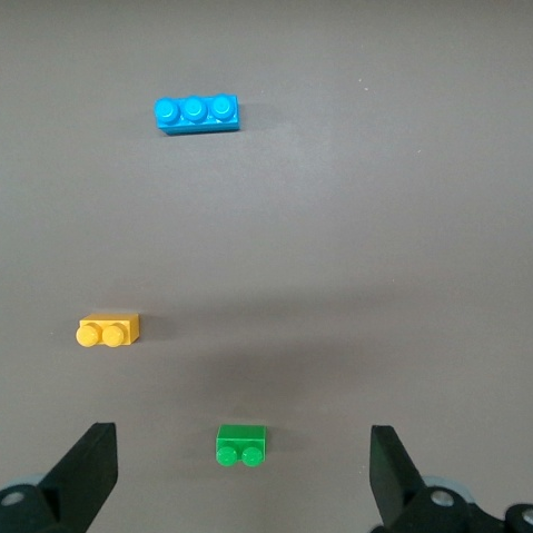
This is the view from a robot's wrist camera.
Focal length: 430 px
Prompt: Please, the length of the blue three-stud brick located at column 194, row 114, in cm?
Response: About 9.4 cm

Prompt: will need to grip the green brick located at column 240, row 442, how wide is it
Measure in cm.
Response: About 6.3 cm

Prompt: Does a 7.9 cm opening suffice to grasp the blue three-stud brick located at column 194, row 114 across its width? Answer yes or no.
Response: Yes

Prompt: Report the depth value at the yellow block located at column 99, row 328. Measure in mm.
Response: About 527 mm

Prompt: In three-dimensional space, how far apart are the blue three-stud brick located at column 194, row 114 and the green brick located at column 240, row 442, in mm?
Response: About 407 mm

